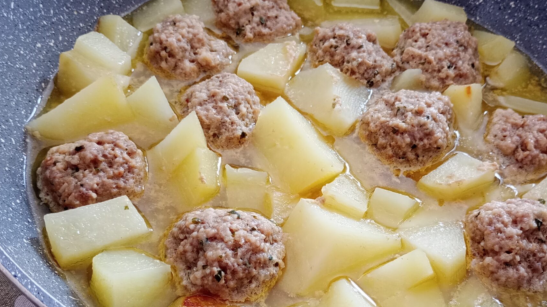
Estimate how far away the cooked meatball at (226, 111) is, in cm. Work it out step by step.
Endpoints: (193, 84), (242, 145)
Real size: about 3.5 cm
Apparent size = sqrt((242 - 193)^2 + (145 - 84)^2) = 78 px
Focal length: about 670 px
Depth = focal length * real size / apparent size = 670 * 3.5 / 78 = 30.1 cm
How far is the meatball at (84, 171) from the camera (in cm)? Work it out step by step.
Endpoints: (37, 179), (145, 159)
Real size: about 4.4 cm
Apparent size = sqrt((145 - 37)^2 + (179 - 159)^2) = 110 px
Depth = focal length * real size / apparent size = 670 * 4.4 / 110 = 26.8 cm
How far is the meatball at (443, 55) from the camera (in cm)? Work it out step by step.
Endpoints: (393, 55), (479, 56)
Real size: about 4.4 cm
Apparent size = sqrt((479 - 393)^2 + (56 - 55)^2) = 86 px
Depth = focal length * real size / apparent size = 670 * 4.4 / 86 = 34.3 cm
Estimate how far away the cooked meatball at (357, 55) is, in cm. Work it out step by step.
Endpoints: (313, 36), (395, 69)
Real size: about 4.4 cm
Apparent size = sqrt((395 - 313)^2 + (69 - 36)^2) = 88 px
Depth = focal length * real size / apparent size = 670 * 4.4 / 88 = 33.5 cm
